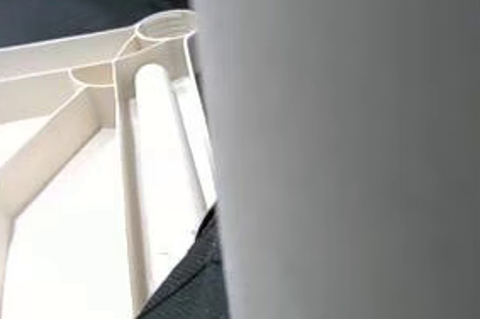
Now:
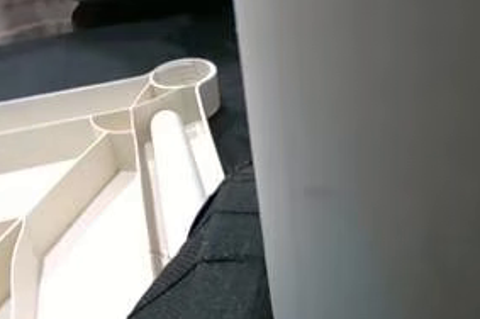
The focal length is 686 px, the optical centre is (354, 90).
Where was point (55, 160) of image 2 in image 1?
[28, 115]
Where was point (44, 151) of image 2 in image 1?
[13, 106]
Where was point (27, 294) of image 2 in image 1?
out of view
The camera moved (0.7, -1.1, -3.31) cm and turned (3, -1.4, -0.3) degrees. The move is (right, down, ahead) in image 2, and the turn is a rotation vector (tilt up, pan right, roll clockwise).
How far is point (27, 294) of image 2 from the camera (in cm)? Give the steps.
In image 1: out of view, so can't triangulate
Estimated depth ~ 36.2 cm
